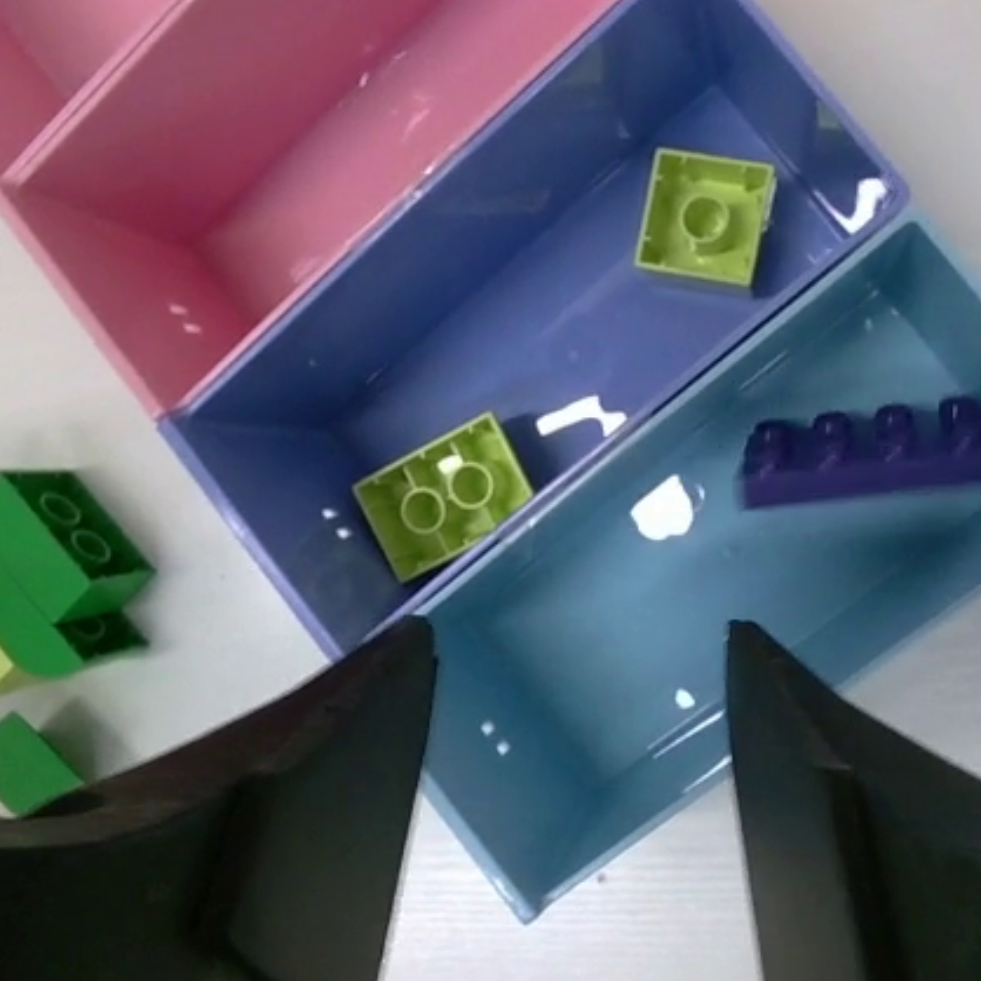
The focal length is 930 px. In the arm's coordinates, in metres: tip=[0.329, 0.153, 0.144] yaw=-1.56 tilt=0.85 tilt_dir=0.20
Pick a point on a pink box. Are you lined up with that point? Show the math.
Pink box: pixel (193, 137)
Spot straight below the gripper: (684, 571)
Gap right in the image ≈ -0.134 m
Gap up in the image ≈ 0.122 m
Image right, in the arm's axes = (cos(yaw), sin(yaw)) = (cos(-1.56), sin(-1.56)) = (0.011, -1.000)
Image up, in the arm's axes = (-sin(yaw), cos(yaw)) = (1.000, 0.011)
Move = gap right × image right + gap up × image up = -0.134 × (0.011, -1.000) + 0.122 × (1.000, 0.011) = (0.121, 0.135) m
Target = tip + move = (0.329, 0.153) + (0.121, 0.135) = (0.450, 0.288) m
Distance to move = √(0.121² + 0.135²) = 0.181 m
Lined up (within 0.02 m)? 0.181 ≥ 0.02, so no
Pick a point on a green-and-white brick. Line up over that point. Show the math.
Green-and-white brick: pixel (10, 770)
Spot straight below the gripper: (684, 571)
Gap right in the image ≈ -0.207 m
Gap up in the image ≈ -0.065 m
Image right, in the arm's axes = (cos(yaw), sin(yaw)) = (cos(-1.56), sin(-1.56)) = (0.011, -1.000)
Image up, in the arm's axes = (-sin(yaw), cos(yaw)) = (1.000, 0.011)
Move = gap right × image right + gap up × image up = -0.207 × (0.011, -1.000) + (-0.065) × (1.000, 0.011) = (-0.067, 0.206) m
Target = tip + move = (0.329, 0.153) + (-0.067, 0.206) = (0.262, 0.359) m
Distance to move = √((-0.067)² + 0.206²) = 0.217 m
Already lined up (within 0.02 m)? 0.217 ≥ 0.02, so no
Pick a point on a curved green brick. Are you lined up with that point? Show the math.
Curved green brick: pixel (57, 540)
Spot straight below the gripper: (684, 571)
Gap right in the image ≈ -0.188 m
Gap up in the image ≈ 0.008 m
Image right, in the arm's axes = (cos(yaw), sin(yaw)) = (cos(-1.56), sin(-1.56)) = (0.011, -1.000)
Image up, in the arm's axes = (-sin(yaw), cos(yaw)) = (1.000, 0.011)
Move = gap right × image right + gap up × image up = -0.188 × (0.011, -1.000) + 0.008 × (1.000, 0.011) = (0.006, 0.188) m
Target = tip + move = (0.329, 0.153) + (0.006, 0.188) = (0.335, 0.341) m
Distance to move = √(0.006² + 0.188²) = 0.188 m
Lined up (within 0.02 m)? 0.188 ≥ 0.02, so no
